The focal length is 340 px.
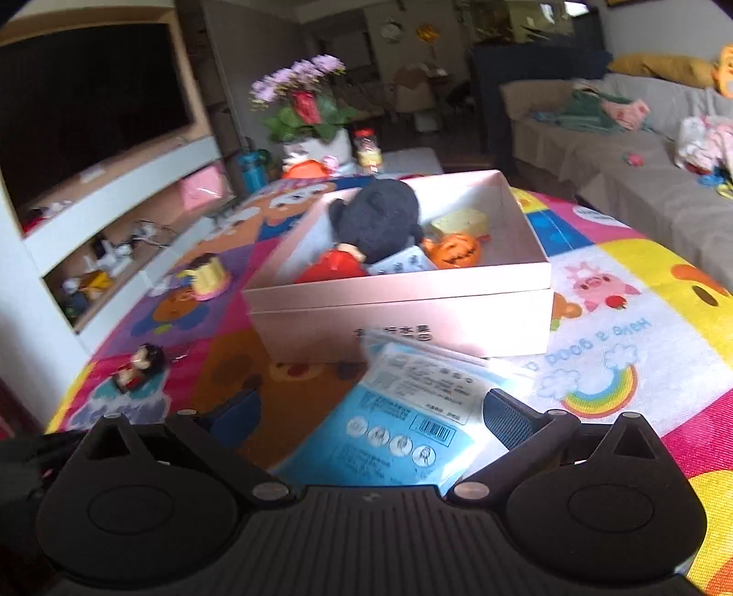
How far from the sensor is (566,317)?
0.719 ft

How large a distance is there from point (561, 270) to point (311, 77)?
1.179 meters

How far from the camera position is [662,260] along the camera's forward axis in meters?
0.234

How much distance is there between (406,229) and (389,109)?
13.075ft

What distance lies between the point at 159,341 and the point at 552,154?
140.5 centimetres

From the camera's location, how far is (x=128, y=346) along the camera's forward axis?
0.333 metres

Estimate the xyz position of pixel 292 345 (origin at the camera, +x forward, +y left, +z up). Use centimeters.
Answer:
(24.0, 5.5, -2.6)

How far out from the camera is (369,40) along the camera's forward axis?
433.2 centimetres

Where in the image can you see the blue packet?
[399, 427]

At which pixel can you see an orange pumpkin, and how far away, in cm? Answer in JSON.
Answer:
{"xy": [454, 250], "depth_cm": 26.8}

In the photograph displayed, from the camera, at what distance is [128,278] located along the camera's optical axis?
1511 mm

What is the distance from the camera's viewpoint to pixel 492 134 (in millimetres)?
1824

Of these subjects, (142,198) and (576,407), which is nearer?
(576,407)

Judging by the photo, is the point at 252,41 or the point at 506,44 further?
the point at 252,41

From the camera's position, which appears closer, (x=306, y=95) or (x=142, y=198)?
(x=306, y=95)

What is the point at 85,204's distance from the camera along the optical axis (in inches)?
49.08

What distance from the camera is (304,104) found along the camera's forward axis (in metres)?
1.120

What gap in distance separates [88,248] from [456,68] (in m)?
4.261

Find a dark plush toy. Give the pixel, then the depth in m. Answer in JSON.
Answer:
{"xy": [380, 220], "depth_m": 0.303}

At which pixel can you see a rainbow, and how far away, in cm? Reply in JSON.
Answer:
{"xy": [600, 390], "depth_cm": 16.4}

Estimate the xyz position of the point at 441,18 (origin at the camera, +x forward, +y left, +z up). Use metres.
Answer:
(3.635, -1.067, 4.312)
